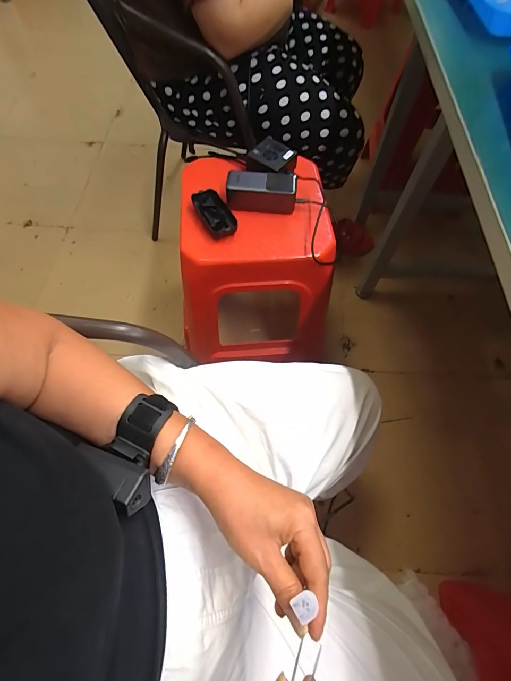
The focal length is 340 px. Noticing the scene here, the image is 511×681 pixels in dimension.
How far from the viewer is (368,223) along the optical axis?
132.7 cm

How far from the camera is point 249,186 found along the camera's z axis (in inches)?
24.61

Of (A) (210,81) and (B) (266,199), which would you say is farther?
(A) (210,81)

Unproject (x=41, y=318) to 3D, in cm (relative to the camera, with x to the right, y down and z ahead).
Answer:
(-19.1, -2.0, 30.0)

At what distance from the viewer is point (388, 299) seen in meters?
1.206

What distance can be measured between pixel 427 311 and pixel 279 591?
3.731 feet

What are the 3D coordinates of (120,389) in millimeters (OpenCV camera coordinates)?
(-117, 42, 292)

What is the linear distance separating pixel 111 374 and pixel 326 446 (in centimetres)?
28.7

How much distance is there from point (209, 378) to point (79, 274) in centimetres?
104.3

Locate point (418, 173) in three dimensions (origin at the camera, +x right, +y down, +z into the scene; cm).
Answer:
(36.0, -36.8, 74.0)

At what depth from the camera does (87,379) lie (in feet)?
0.941

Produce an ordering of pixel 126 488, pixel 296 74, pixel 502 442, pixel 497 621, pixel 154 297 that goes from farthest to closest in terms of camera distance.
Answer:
pixel 154 297
pixel 502 442
pixel 296 74
pixel 497 621
pixel 126 488

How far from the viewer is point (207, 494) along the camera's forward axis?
266 mm

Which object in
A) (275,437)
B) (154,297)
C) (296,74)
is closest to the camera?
(275,437)

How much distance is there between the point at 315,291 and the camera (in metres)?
0.688

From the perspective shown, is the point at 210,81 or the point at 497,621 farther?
the point at 210,81

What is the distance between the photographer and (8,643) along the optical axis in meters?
0.155

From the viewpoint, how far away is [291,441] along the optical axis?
426mm

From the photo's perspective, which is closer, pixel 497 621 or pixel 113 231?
pixel 497 621

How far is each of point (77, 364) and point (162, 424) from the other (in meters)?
0.092

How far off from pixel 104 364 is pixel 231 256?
1.194ft

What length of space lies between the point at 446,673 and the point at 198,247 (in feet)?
2.225

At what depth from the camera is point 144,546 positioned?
272 millimetres
